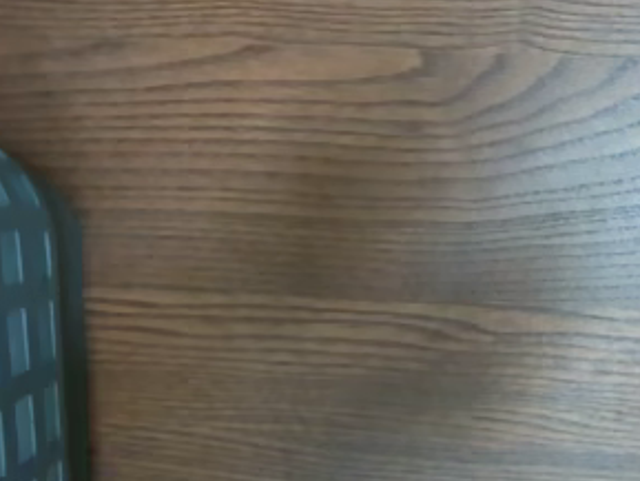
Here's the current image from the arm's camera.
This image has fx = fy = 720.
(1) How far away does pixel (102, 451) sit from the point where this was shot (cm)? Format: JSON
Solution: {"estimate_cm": 40.6}
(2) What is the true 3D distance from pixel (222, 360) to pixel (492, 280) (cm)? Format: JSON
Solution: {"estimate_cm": 14.5}
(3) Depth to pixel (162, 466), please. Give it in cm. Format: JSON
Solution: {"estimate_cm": 39.7}
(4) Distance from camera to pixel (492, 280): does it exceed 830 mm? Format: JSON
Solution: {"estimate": false}
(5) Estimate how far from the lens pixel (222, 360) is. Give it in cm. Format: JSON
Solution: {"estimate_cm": 38.7}
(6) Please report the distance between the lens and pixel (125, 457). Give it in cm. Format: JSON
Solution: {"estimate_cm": 40.3}
